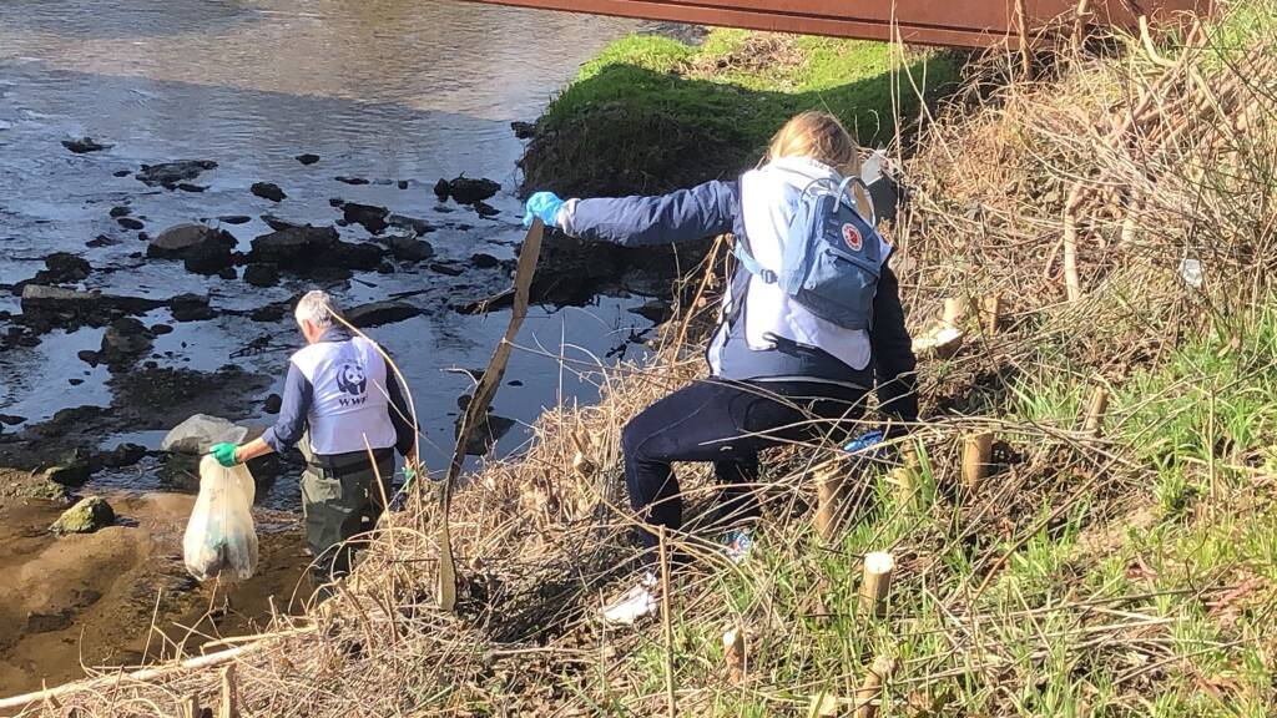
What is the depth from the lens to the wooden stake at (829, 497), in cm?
386.7
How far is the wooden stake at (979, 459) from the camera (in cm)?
391.6
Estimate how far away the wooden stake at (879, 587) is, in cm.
333.2
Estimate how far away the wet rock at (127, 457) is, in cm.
816.4
